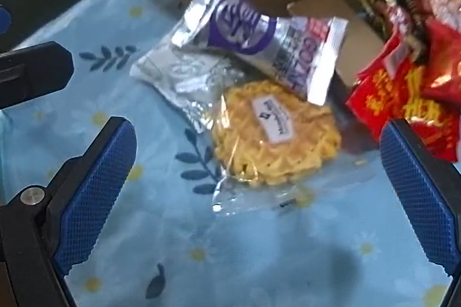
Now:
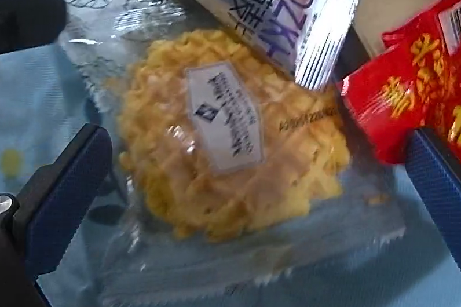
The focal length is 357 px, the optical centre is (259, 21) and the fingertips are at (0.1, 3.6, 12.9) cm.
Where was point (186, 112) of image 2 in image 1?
[254, 117]
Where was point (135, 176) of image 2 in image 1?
[227, 157]
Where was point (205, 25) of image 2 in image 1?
[257, 78]
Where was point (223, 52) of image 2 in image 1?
[269, 90]
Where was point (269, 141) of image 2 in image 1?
[297, 130]
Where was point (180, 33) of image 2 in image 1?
[243, 83]
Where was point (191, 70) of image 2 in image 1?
[253, 100]
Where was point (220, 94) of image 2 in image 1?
[270, 108]
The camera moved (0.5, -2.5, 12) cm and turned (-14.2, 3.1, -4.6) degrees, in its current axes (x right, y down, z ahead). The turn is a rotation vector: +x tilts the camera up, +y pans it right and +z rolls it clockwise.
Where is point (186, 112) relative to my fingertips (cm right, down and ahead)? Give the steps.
Match in image 1: (254, 117)
Lens distortion: small
With the camera's turn undone = (254, 117) rotated by (14.2, -3.1, 4.6) degrees = (231, 25)
Disparity in y = 25 - 112 = -87 px
Pixels from centre = 25 - 21 = 4 px
Depth = (focal length * move down - pixels from centre * move ahead) / disparity = (357 * (-2.5) - 4 * 12) / (-87) = (-892.5 - 48) / (-87) = -940.5 / (-87) = 10.8 cm
Right of the camera ~ -2.3 cm
Down from the camera ~ 2.9 cm
Offset = (right, down, depth) - fingertips = (-2.3, 2.9, 10.8) - (0.1, 3.6, 12.9) = (-2.4, -0.7, -2.1) cm
Would closing now pinch that exact spot? maybe
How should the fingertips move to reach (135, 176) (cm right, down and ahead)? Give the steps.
Match in image 1: (227, 157)
Lens distortion: noticeable, but triangulation still works here
With the camera's turn undone = (227, 157) rotated by (14.2, -3.1, 4.6) degrees = (203, 60)
Disparity in y = 60 - 176 = -116 px
Pixels from centre = 60 - 21 = 39 px
Depth = (focal length * move down - pixels from centre * move ahead) / disparity = (357 * (-2.5) - 39 * 12) / (-116) = (-892.5 - 468) / (-116) = -1360.5 / (-116) = 11.7 cm
Right of the camera ~ -4.6 cm
Down from the camera ~ 5.7 cm
Offset = (right, down, depth) - fingertips = (-4.6, 5.7, 11.7) - (0.1, 3.6, 12.9) = (-4.7, 2.1, -1.2) cm
Would closing now pinch that exact spot? maybe
